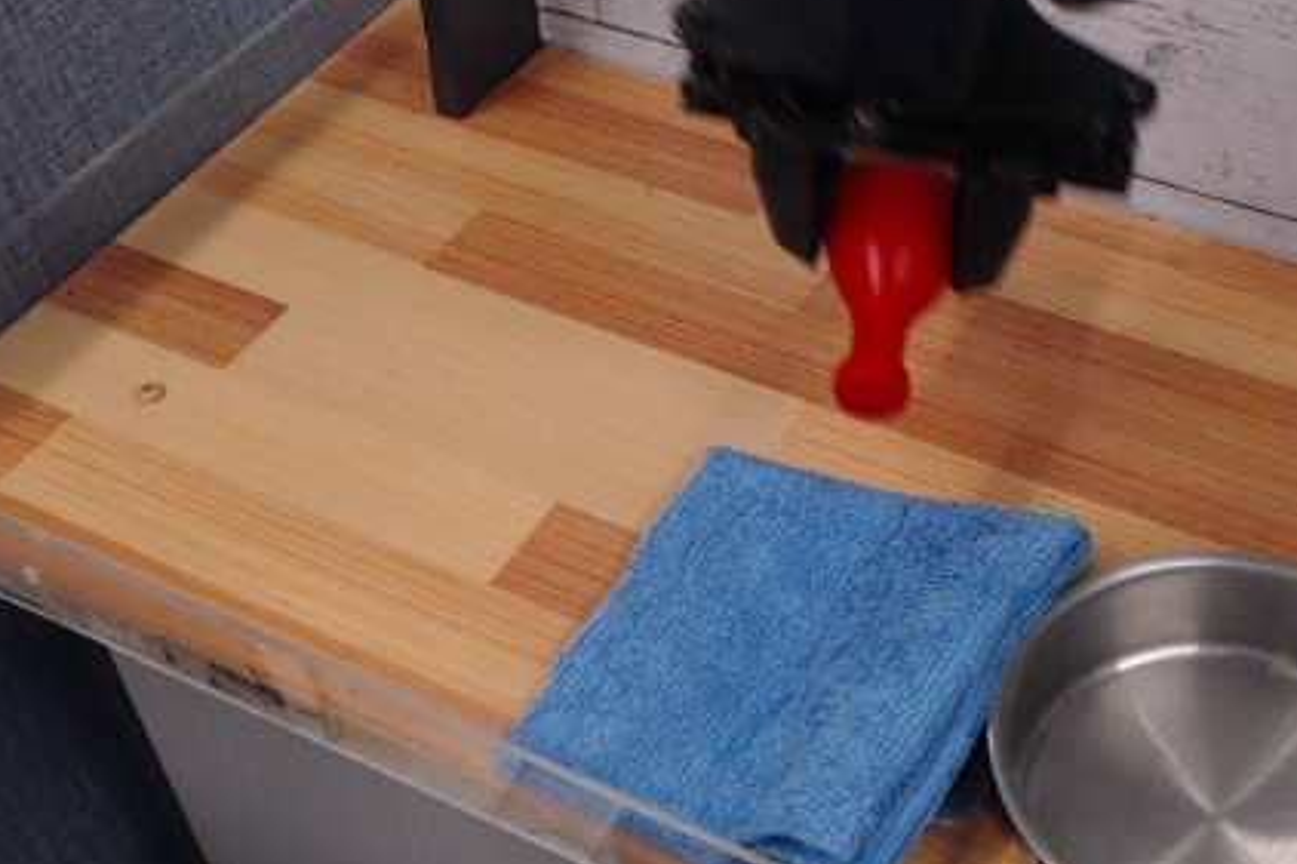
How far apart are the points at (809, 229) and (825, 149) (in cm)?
1.9
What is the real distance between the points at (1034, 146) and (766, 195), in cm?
6.4
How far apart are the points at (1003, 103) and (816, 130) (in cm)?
4.7
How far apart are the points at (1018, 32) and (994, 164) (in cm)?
2.8
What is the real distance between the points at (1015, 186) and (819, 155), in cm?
5.1
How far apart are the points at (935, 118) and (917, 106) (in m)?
0.020
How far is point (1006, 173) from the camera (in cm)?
39.8
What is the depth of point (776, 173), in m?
0.415
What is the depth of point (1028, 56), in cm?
39.1
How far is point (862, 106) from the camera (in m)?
0.407
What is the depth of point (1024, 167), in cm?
39.6
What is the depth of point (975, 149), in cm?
40.8
